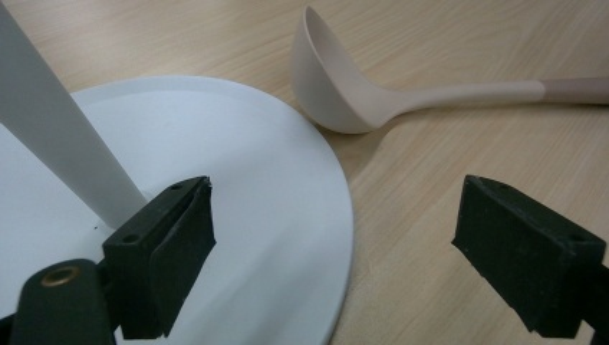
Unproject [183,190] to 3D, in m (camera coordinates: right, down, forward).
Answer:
(-0.033, 0.005, 0.086)

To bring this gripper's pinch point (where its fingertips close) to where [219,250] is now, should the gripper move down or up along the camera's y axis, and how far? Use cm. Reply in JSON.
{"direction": "down", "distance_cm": 2.7}

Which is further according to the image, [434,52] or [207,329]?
[434,52]

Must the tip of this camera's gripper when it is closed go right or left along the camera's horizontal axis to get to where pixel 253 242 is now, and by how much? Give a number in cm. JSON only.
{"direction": "left", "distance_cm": 3.2}

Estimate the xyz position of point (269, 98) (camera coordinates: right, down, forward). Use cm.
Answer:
(-2.1, -4.6, 19.5)

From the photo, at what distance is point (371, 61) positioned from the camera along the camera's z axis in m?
0.242

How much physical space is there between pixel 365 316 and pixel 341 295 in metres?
0.015

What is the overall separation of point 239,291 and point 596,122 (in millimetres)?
246

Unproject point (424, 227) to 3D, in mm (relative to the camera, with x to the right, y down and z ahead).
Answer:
(59, 27, 152)

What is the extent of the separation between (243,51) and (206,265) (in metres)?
0.179

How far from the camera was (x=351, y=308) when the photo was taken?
0.420 feet

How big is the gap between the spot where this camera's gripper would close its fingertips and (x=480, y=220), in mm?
47

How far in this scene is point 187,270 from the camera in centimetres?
7.9

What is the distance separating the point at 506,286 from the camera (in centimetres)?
7.6

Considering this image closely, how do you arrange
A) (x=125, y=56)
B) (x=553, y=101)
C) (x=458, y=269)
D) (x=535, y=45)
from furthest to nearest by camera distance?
(x=535, y=45) > (x=125, y=56) > (x=553, y=101) > (x=458, y=269)

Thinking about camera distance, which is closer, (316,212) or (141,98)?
(316,212)

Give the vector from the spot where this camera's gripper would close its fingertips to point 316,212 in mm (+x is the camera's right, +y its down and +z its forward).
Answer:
(-4, 12, 31)

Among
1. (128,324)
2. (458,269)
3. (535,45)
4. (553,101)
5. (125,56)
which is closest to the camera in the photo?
(128,324)

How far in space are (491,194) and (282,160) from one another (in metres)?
0.102

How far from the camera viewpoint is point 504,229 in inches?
3.00

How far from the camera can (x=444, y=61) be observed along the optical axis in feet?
0.802

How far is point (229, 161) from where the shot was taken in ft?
0.535

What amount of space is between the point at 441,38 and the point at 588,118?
0.402 ft

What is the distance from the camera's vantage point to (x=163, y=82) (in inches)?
7.97

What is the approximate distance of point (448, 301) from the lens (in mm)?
131

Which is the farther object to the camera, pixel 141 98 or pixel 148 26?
pixel 148 26
